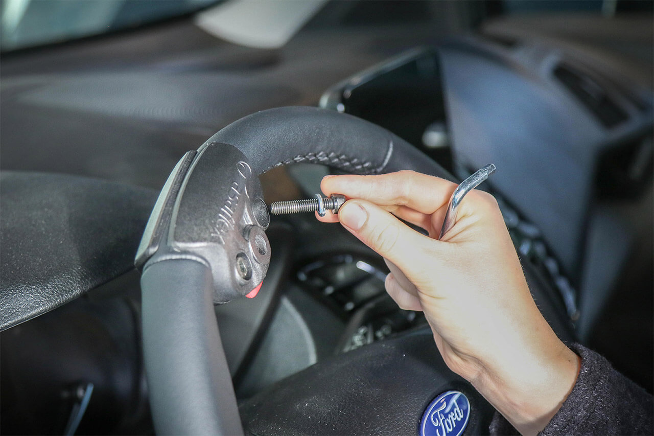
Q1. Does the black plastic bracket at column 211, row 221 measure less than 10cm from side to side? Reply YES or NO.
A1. YES.

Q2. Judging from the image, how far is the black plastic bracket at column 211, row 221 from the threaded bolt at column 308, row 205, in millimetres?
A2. 99mm.

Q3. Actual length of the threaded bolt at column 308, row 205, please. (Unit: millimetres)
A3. 46mm.

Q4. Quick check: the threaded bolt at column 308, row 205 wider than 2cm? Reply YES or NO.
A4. NO.

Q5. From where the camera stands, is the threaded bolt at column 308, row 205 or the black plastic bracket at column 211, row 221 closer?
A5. The black plastic bracket.

